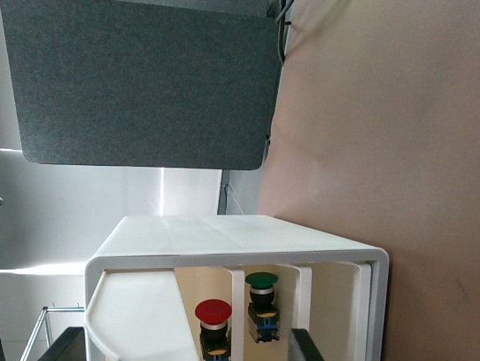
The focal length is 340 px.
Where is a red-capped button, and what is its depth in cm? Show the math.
Pixel: (213, 323)
Edges: (213, 299), (213, 325)
Size in the image = 325 − 299 = 26 px
Physical size ≈ 2.7 cm
Depth = focal length × physical size ÷ size in the image = 340 × 2.7 ÷ 26 = 35.3 cm
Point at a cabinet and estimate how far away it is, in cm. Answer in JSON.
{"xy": [240, 244], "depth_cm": 35.3}
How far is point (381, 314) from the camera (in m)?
0.346
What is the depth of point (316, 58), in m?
0.519
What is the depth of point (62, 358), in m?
0.126
